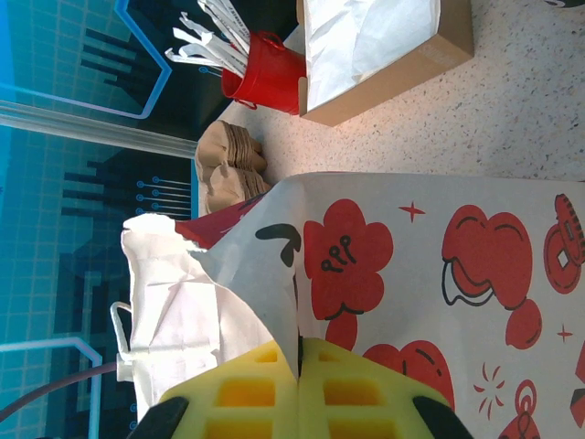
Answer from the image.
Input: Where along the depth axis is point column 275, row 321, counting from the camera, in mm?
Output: Somewhere near 76 millimetres.
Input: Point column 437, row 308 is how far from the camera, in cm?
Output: Roughly 12.6 centimetres from the viewpoint.
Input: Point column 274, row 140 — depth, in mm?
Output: I'd say 633 millimetres.
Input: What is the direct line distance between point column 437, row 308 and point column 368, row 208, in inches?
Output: Just about 1.7 inches.
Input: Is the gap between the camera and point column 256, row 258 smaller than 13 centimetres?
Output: Yes.
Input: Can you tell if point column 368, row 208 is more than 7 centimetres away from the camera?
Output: Yes.
